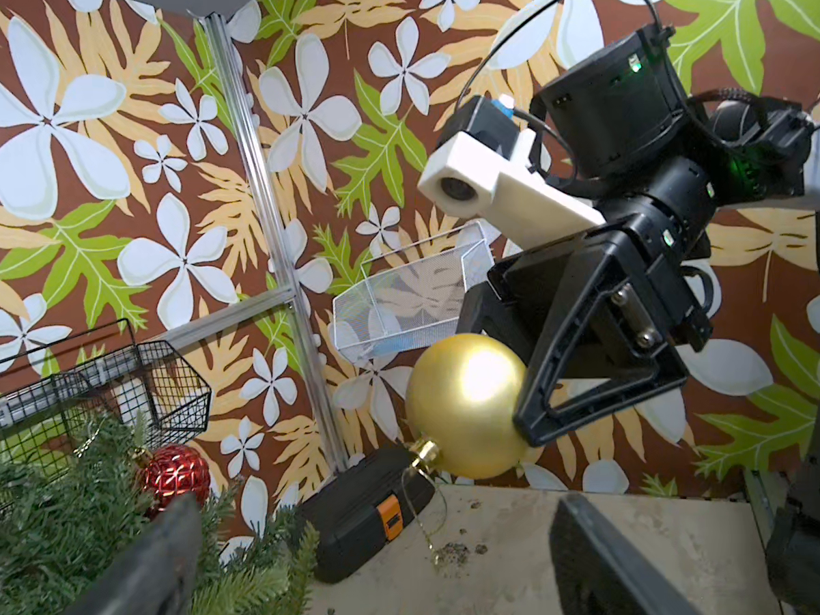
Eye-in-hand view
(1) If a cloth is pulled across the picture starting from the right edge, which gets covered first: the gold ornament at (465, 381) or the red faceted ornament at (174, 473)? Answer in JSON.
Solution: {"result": "the gold ornament"}
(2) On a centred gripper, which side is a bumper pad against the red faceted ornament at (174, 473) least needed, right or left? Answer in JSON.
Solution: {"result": "right"}
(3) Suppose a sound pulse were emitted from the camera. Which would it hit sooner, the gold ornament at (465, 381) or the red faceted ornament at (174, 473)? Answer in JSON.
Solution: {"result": "the gold ornament"}
